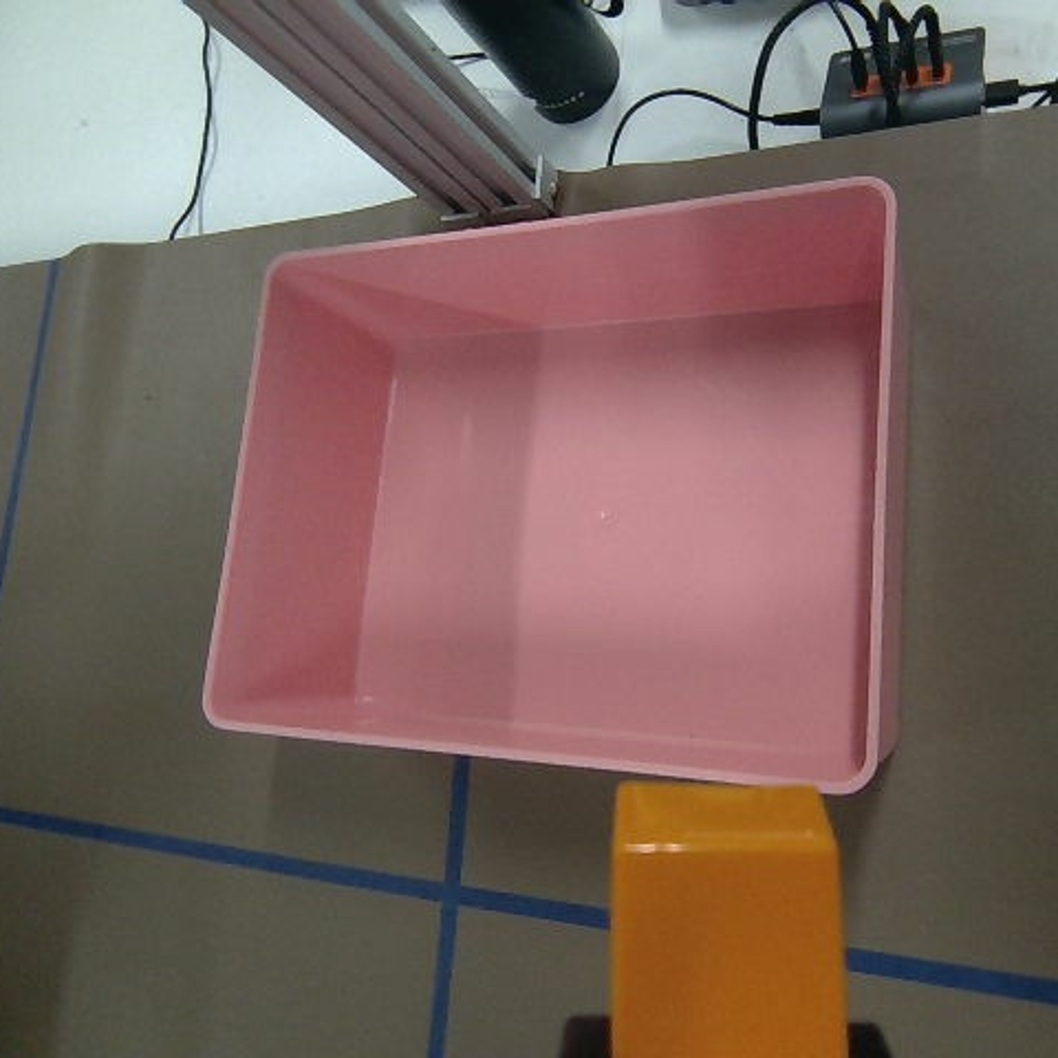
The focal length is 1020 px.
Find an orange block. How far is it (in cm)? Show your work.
Pixel: (728, 902)
Opposite edges: (613, 920), (840, 920)
Size in pixels = 840 - 613 = 227 px
Physical size ≈ 3.1 cm
Distance from the camera = focal length × physical size / size in pixels = 1020 × 3.1 / 227 = 13.9 cm
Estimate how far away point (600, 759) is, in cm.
40.5
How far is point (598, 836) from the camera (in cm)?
50.7
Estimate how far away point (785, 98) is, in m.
0.667
